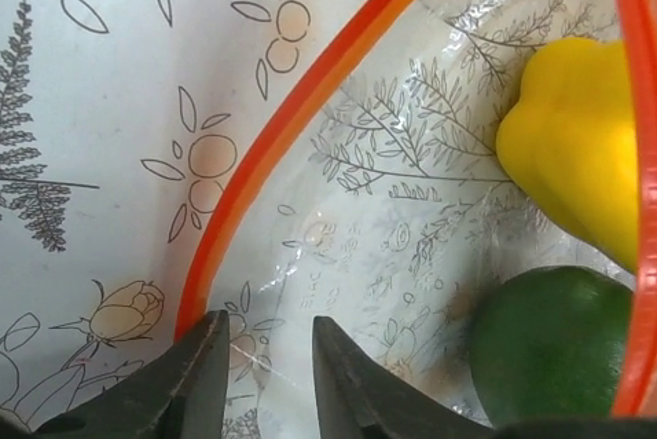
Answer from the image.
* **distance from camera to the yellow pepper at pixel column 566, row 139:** 15.5 cm
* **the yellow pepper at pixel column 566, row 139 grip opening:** 4.3 cm
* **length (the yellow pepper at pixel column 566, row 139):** 6.1 cm
